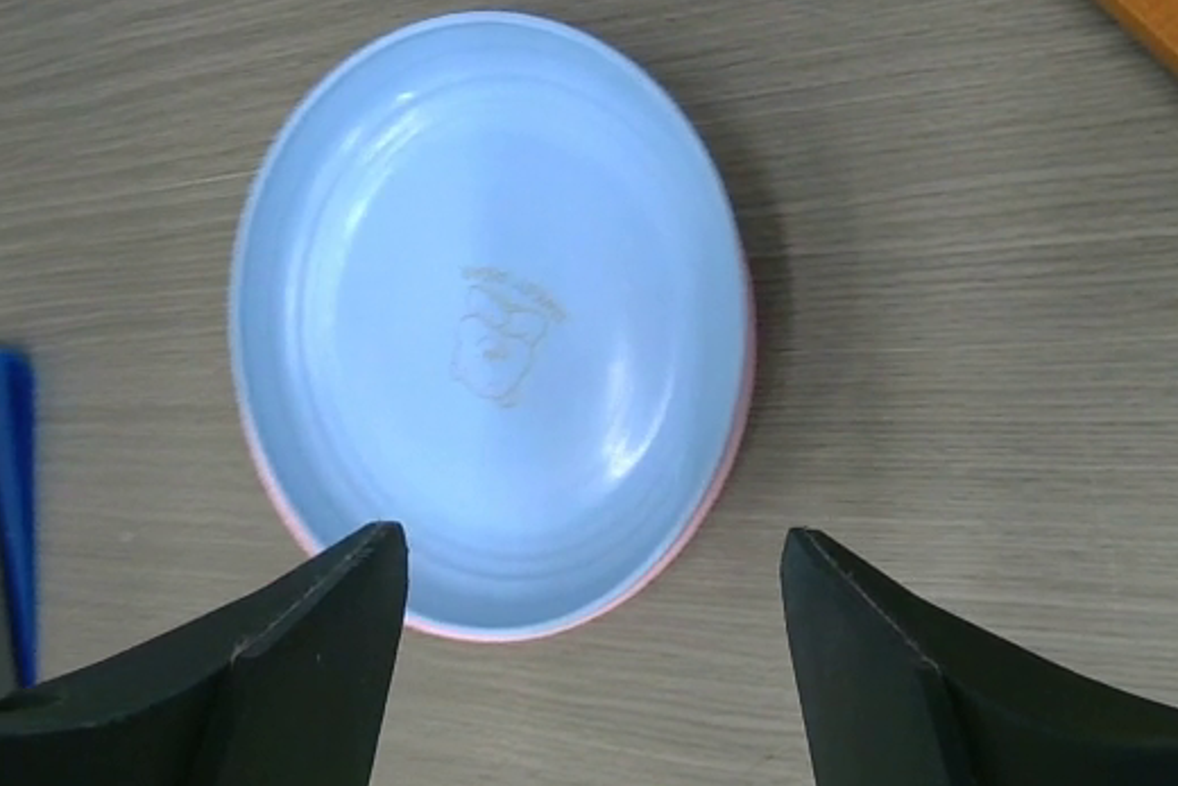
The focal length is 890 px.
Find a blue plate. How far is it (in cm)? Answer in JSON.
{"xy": [490, 322], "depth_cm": 30.5}
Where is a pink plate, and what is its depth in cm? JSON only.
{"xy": [732, 447], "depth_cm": 25.7}
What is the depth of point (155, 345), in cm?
38.8
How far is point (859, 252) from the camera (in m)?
0.271
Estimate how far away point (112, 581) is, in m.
0.407
